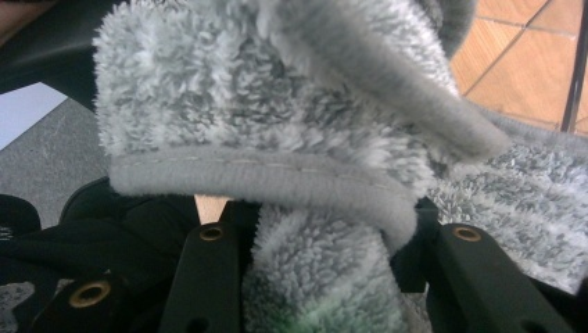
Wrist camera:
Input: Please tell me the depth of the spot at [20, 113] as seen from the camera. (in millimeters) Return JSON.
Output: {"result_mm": 966}
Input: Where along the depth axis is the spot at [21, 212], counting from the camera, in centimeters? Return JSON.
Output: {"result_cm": 40.3}
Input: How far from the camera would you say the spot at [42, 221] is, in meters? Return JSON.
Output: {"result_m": 0.908}
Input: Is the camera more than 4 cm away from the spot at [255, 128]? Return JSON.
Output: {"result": true}
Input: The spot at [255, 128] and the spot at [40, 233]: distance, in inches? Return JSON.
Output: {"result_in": 14.3}
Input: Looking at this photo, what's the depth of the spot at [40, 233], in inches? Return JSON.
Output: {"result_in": 12.3}
